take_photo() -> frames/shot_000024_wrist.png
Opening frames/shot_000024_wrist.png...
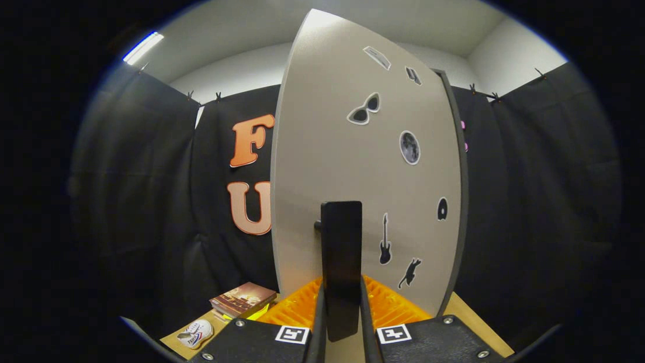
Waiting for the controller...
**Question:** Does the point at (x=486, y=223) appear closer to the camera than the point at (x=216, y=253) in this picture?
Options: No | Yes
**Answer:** Yes

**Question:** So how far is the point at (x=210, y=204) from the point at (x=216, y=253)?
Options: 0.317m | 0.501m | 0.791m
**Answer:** 0.317m

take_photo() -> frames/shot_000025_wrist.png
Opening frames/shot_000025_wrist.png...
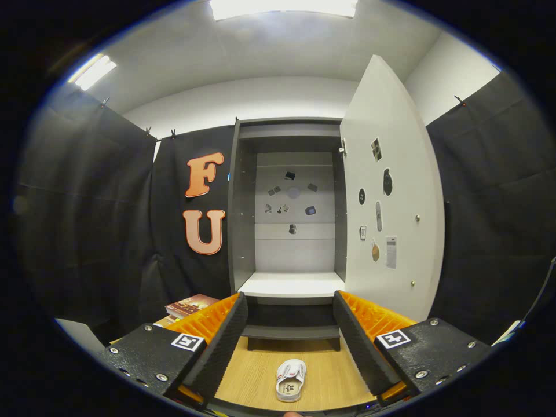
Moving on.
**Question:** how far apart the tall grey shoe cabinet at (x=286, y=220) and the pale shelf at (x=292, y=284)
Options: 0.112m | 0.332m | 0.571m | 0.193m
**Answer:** 0.332m

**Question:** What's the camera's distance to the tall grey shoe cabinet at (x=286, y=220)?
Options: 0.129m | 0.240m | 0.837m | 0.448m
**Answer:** 0.837m

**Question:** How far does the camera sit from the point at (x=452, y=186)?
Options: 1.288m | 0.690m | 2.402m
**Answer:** 0.690m

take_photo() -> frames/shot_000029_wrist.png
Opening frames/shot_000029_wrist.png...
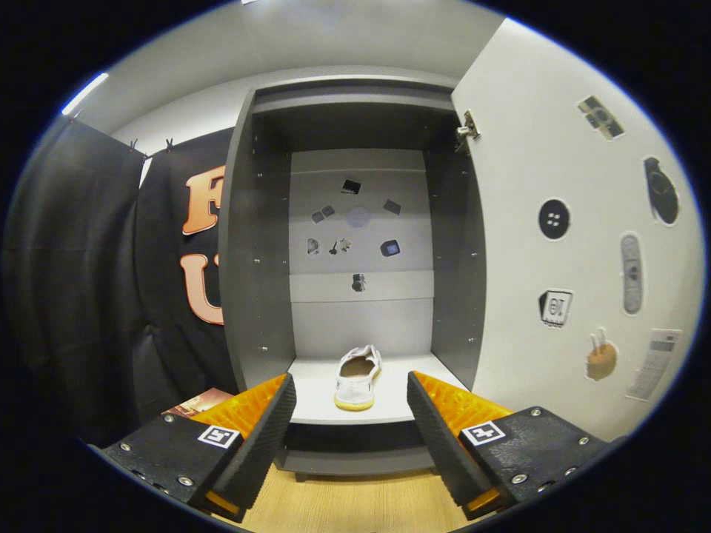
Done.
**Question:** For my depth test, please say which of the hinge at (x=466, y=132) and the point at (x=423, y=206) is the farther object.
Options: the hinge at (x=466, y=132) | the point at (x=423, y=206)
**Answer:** the point at (x=423, y=206)

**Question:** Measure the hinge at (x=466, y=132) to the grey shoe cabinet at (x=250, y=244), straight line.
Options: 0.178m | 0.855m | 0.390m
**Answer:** 0.390m

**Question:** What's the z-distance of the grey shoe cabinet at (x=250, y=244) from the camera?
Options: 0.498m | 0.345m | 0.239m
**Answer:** 0.345m

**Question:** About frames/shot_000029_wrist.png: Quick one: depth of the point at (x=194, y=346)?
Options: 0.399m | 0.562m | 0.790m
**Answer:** 0.790m

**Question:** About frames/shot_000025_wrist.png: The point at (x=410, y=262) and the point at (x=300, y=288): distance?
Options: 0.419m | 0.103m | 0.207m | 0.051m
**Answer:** 0.419m

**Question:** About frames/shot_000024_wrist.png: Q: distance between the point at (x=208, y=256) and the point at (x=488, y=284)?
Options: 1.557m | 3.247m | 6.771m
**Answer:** 1.557m

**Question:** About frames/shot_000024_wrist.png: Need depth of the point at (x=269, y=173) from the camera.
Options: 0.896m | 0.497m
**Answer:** 0.896m

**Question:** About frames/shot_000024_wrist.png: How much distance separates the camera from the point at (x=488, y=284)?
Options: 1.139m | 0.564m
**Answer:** 0.564m

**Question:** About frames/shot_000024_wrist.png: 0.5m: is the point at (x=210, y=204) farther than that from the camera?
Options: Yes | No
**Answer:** Yes

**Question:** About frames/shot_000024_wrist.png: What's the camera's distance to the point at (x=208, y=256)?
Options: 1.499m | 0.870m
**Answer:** 0.870m

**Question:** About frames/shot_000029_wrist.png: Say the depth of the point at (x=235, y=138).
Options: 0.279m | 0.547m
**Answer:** 0.279m

